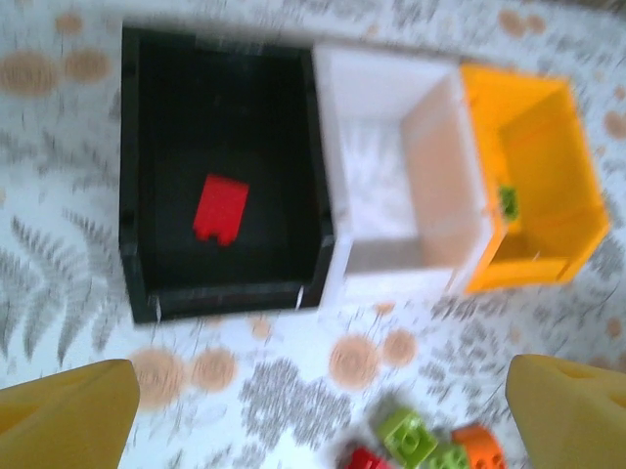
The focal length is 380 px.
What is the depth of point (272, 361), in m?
0.28
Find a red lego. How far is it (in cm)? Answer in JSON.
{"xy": [222, 200], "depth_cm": 28.0}
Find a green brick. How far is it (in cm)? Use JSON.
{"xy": [403, 434], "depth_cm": 27.6}
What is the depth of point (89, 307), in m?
0.25
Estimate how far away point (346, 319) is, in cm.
30.5
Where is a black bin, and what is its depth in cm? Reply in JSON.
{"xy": [222, 107], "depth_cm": 30.5}
